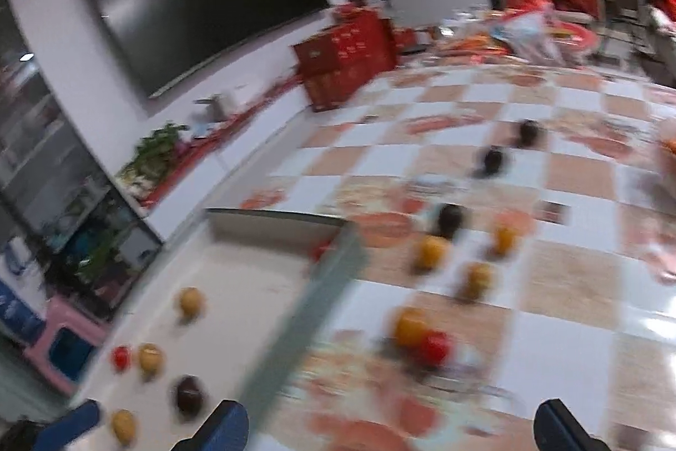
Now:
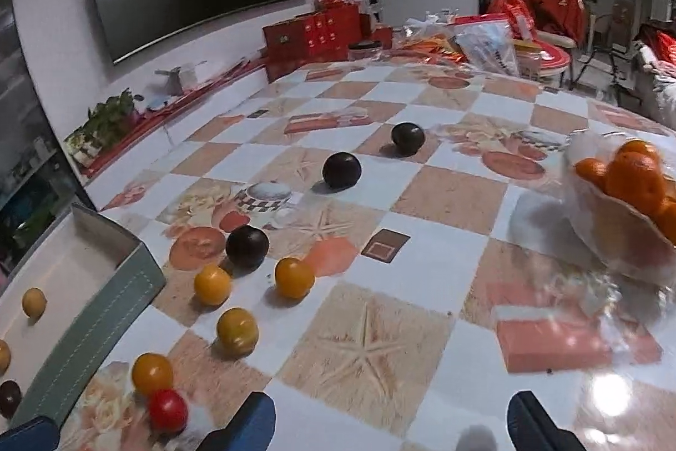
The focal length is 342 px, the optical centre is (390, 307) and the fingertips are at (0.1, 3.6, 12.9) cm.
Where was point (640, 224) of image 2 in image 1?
out of view
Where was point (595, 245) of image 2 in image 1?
out of view
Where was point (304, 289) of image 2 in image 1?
[509, 247]
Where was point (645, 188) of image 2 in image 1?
out of view
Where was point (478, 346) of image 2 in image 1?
[639, 271]
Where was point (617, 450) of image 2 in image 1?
out of view
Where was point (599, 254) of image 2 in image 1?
out of view
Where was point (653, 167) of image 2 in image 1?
out of view
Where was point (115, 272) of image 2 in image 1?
[333, 247]
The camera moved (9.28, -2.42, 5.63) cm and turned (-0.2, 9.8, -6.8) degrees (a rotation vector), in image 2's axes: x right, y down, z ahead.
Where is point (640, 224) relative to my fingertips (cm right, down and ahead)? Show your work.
Match in image 1: out of view, so can't triangulate
Depth by eye ≈ 12.3 cm
Right of the camera ≈ 11.5 cm
Down from the camera ≈ -3.8 cm
Offset = (right, down, depth) − fingertips = (11.5, -3.8, 12.3) − (0.1, 3.6, 12.9) = (11.4, -7.4, -0.6) cm
Between the fingers? no
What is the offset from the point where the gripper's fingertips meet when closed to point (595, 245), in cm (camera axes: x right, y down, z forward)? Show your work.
Match in image 1: out of view, so can't triangulate
Depth by eye ≈ 16.5 cm
Right of the camera ≈ 11.5 cm
Down from the camera ≈ -3.5 cm
Offset = (right, down, depth) − fingertips = (11.5, -3.5, 16.5) − (0.1, 3.6, 12.9) = (11.4, -7.1, 3.6) cm
Between the fingers? no
